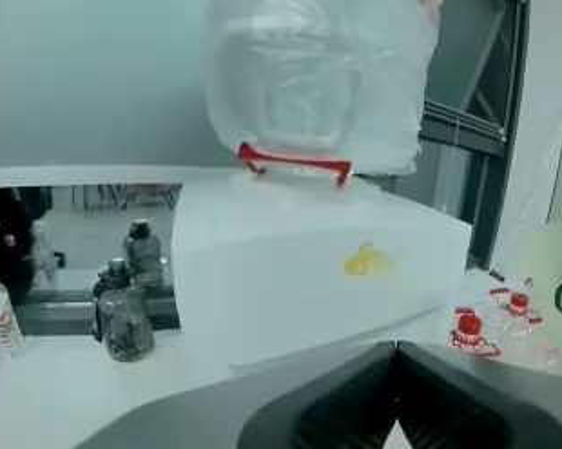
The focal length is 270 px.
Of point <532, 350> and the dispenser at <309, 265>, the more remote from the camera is point <532, 350>.
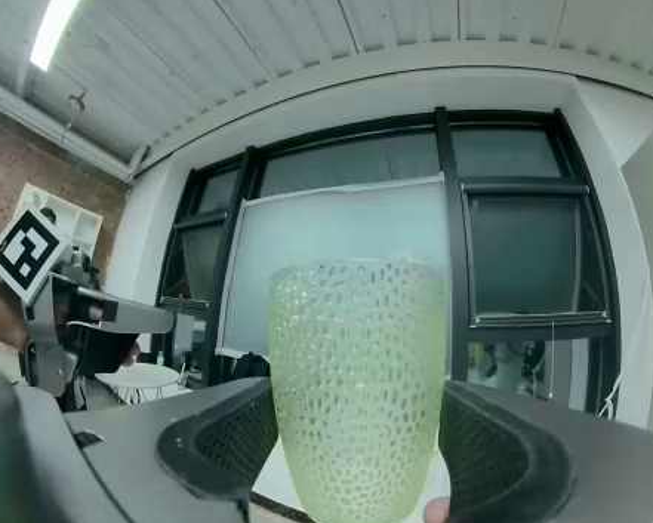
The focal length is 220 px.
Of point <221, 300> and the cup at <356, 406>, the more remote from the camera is point <221, 300>.
